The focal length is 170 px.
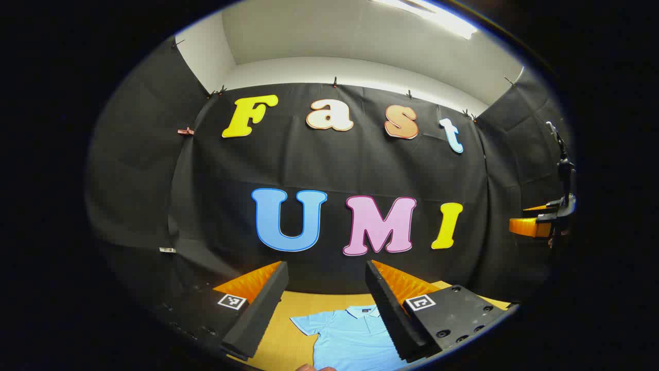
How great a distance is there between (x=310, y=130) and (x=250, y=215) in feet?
1.761

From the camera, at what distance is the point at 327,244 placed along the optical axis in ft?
2.281

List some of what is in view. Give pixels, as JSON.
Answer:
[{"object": "counter", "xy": [288, 334]}, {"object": "flat blue shirt", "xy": [349, 334]}]

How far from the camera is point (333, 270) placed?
0.696 meters

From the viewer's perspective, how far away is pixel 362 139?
783 mm

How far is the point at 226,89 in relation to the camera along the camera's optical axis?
85.7cm

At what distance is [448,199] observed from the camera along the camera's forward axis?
2.412ft

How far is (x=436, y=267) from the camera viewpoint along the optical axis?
2.333 ft

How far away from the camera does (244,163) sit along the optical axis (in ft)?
2.291

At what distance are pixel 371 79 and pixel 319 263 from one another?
145.8cm

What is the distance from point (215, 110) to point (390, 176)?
1.131 m

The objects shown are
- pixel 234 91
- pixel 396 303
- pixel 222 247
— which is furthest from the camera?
pixel 234 91

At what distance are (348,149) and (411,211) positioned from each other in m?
0.452

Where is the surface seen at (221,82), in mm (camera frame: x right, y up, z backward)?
(-917, 1027, -874)

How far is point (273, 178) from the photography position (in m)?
0.699

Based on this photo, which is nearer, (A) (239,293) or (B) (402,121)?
(A) (239,293)

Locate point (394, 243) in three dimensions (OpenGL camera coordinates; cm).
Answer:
(30.9, -29.5, -70.3)

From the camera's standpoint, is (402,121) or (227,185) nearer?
(227,185)
